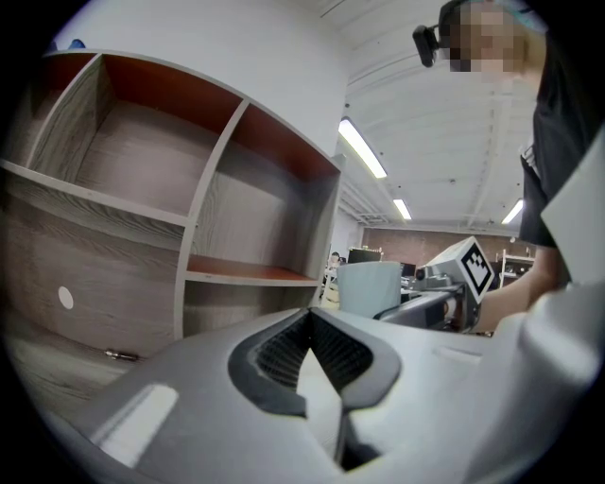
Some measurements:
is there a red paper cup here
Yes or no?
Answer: No
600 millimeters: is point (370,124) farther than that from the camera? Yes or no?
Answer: Yes
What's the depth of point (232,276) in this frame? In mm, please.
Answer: 187 millimeters
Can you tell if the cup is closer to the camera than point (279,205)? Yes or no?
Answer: Yes
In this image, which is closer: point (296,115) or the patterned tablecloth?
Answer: I can't spot any patterned tablecloth.
